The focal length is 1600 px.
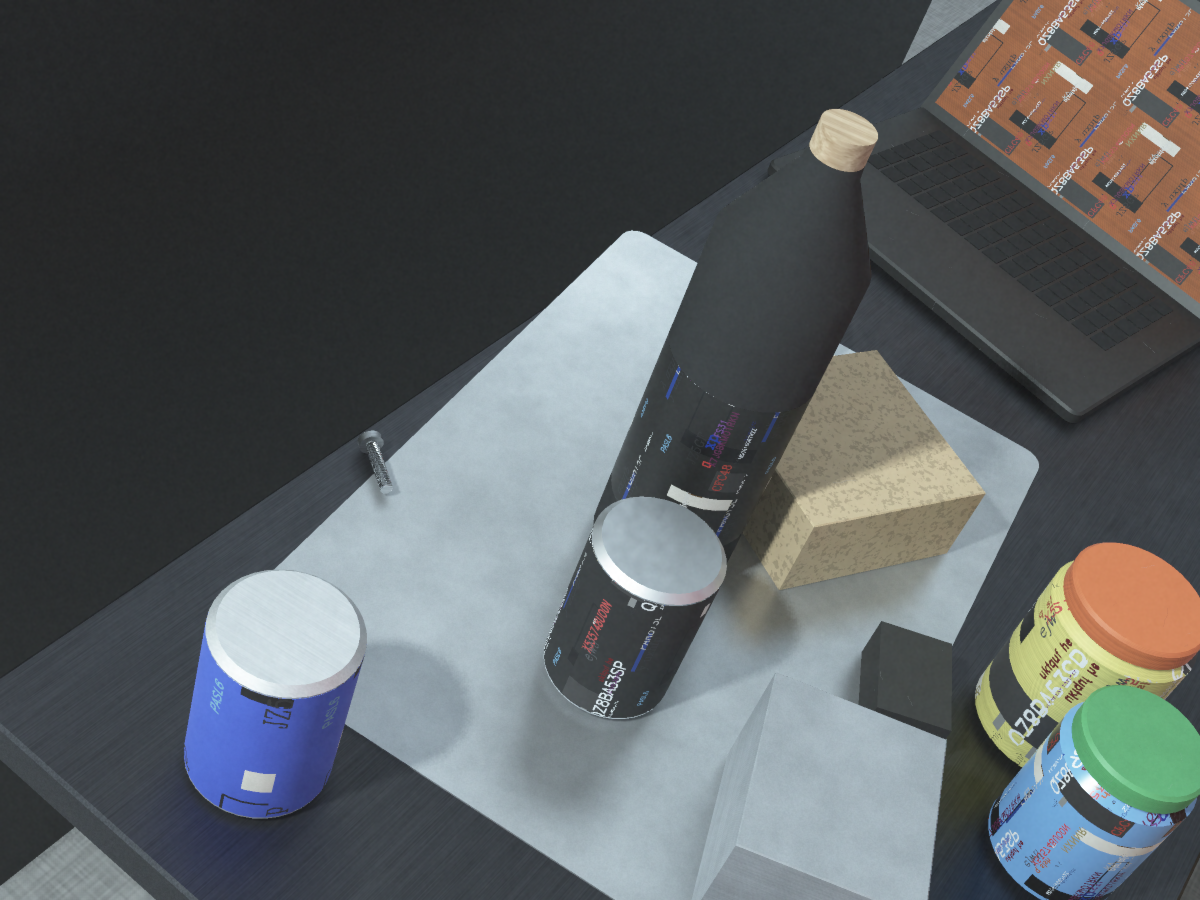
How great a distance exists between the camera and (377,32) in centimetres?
117.8

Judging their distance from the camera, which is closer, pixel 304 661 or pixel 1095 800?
pixel 304 661

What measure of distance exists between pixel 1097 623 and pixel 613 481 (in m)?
0.286

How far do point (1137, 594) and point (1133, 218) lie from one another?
22.29 inches

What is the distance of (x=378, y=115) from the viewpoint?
1.250 metres

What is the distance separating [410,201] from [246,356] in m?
0.200

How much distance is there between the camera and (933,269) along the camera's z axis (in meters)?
1.275

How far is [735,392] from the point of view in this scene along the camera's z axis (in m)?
0.857

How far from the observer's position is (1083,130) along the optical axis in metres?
1.385

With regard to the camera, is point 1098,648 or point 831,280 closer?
point 831,280

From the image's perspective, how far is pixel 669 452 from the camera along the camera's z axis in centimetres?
90.1

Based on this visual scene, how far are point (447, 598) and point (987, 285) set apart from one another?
57.9 centimetres

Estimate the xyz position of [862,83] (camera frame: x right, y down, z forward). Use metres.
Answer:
(0.381, -0.532, 2.329)

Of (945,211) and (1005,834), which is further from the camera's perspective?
(945,211)

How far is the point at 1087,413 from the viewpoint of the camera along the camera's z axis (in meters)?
1.205

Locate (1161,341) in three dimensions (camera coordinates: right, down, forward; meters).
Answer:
(0.453, -0.088, 1.294)

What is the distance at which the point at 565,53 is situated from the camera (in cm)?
145.8
